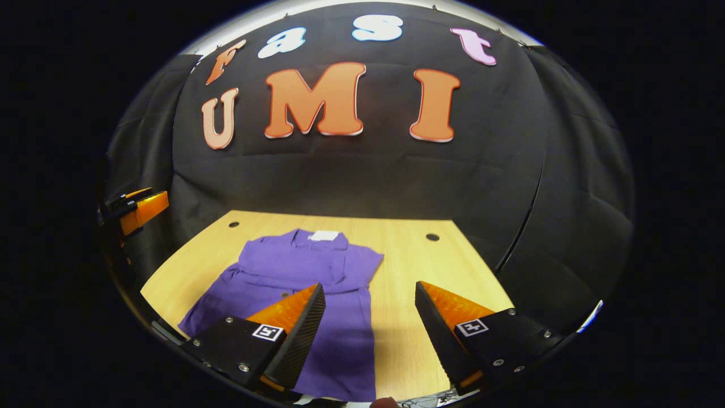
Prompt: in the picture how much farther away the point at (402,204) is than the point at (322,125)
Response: ~18.8 cm

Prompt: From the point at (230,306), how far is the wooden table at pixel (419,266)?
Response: ~50.1 cm

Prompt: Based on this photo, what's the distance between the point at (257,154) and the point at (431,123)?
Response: ~64.1 cm

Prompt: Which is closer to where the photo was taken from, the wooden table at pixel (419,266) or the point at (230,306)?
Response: the point at (230,306)

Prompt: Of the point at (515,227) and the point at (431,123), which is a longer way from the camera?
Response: the point at (515,227)

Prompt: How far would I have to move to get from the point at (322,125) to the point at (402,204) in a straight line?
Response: ~44.9 cm

